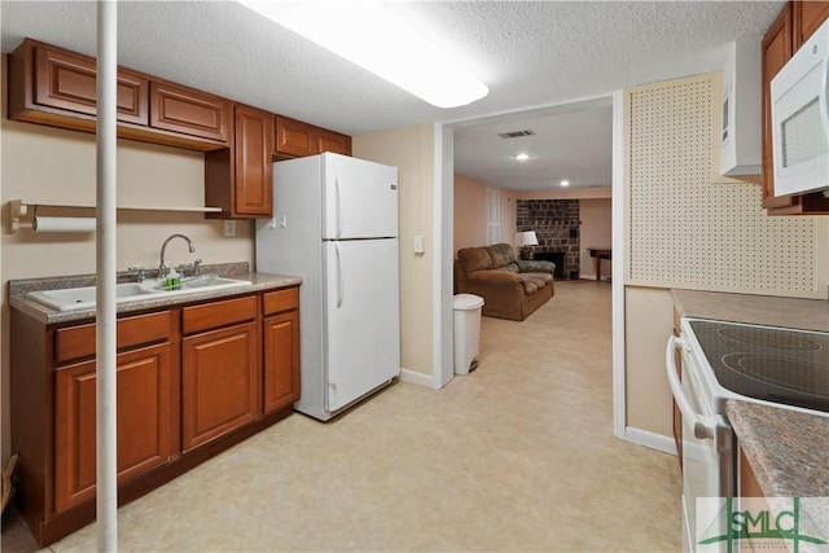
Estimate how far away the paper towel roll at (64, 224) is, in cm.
185.2
